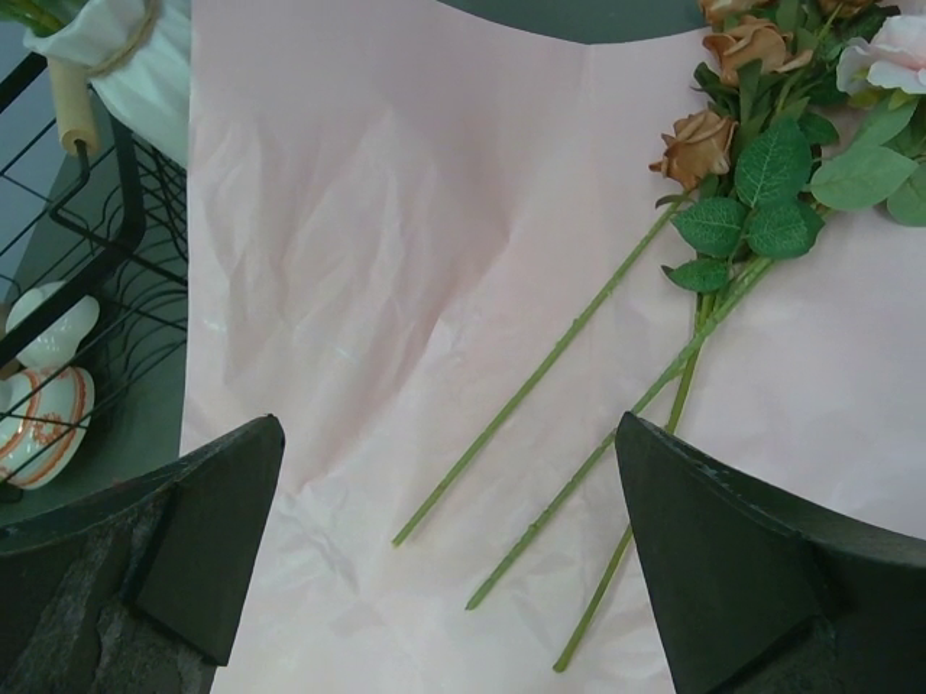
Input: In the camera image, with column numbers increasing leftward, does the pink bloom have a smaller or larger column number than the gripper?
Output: Smaller
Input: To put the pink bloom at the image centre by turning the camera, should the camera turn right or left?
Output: Right
